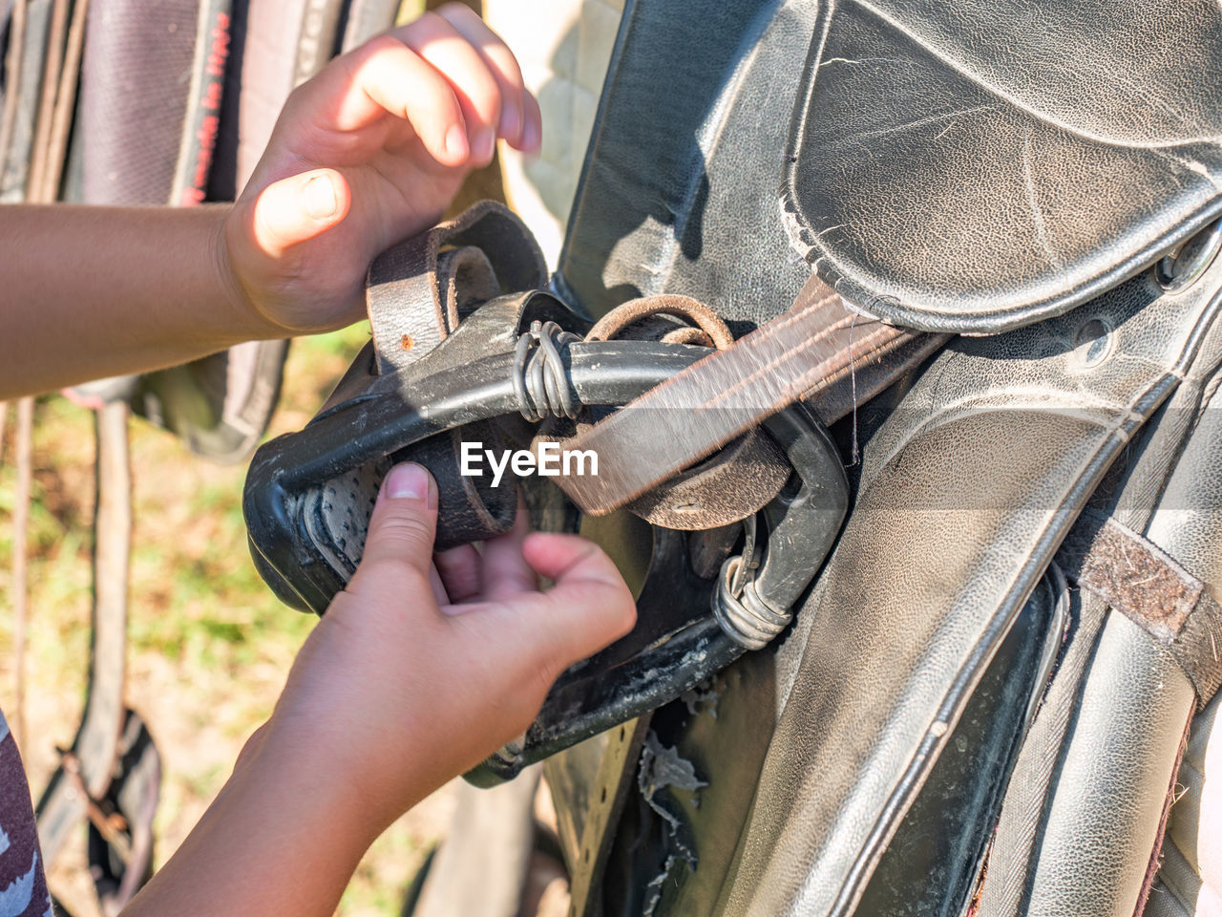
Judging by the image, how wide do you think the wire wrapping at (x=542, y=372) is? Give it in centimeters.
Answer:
1.6 centimeters
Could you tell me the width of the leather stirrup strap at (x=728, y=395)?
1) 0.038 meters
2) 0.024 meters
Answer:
2)
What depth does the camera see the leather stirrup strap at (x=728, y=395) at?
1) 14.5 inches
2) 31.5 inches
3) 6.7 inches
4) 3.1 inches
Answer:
1)
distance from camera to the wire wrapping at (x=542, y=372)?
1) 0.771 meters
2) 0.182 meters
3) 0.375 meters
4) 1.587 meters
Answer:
3)
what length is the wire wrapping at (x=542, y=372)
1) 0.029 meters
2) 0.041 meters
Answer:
1)
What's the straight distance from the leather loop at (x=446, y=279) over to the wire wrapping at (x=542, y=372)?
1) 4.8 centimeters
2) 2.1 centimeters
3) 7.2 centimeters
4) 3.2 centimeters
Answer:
3)
